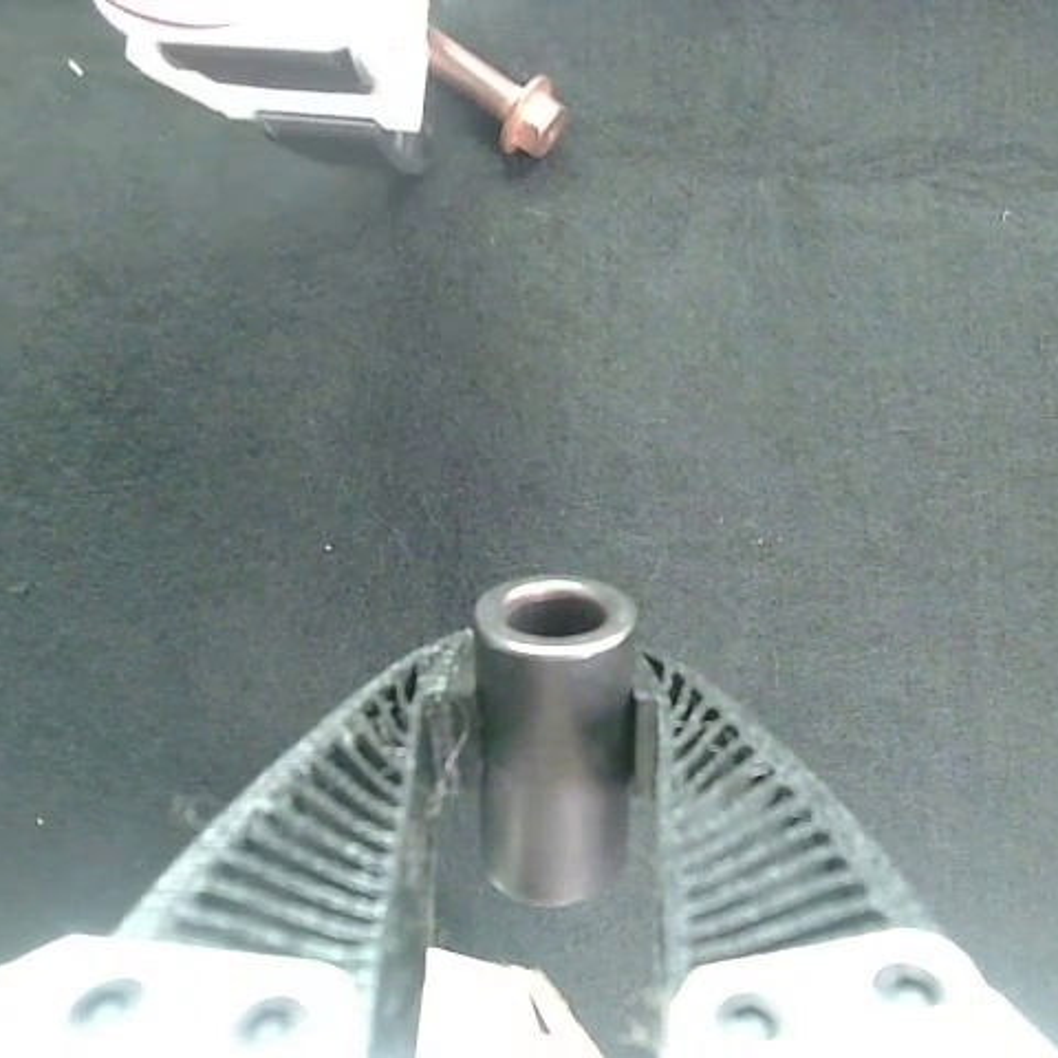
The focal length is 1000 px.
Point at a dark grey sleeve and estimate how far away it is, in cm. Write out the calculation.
Pixel: (554, 732)
Edges: (554, 576), (561, 904)
Size in the image = sqrt((561 - 554)^2 + (904 - 576)^2) = 328 px
Actual size: about 4.2 cm
Depth = focal length * actual size / size in the image = 1000 * 4.2 / 328 = 12.8 cm
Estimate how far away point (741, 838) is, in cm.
9.7
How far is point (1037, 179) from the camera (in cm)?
28.0
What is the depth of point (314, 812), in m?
0.098
